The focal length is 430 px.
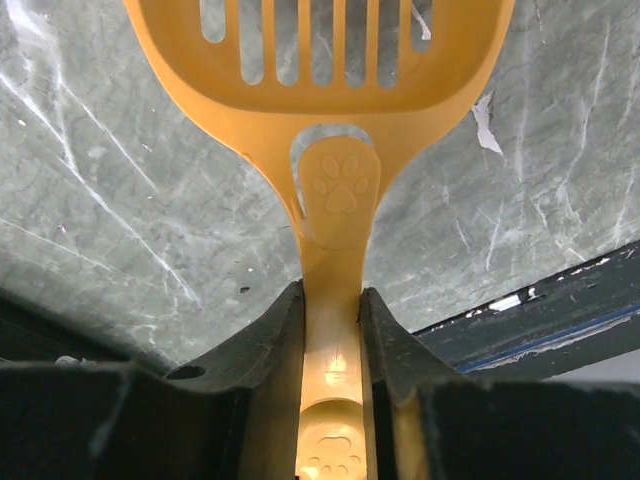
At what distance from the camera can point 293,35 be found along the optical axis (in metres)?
0.162

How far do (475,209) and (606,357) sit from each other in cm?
19.8

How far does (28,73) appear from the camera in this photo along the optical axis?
0.580 feet

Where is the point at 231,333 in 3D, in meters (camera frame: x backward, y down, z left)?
(-0.305, 0.065, 0.061)

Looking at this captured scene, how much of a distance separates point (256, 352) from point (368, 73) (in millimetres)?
84

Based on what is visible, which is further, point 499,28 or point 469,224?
point 469,224

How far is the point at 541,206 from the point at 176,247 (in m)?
0.197

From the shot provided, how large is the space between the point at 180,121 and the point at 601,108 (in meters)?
0.181

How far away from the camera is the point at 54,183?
0.705 ft

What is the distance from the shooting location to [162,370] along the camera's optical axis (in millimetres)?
342

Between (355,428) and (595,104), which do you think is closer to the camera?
(355,428)

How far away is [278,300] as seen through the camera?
0.126 metres

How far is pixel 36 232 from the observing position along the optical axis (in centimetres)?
23.9

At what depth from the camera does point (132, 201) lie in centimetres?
22.1

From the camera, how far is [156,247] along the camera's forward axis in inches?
9.65

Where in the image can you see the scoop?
(332,61)

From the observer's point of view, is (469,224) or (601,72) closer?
(601,72)

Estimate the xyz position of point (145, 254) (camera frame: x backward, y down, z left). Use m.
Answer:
(-0.249, 0.008, 0.097)
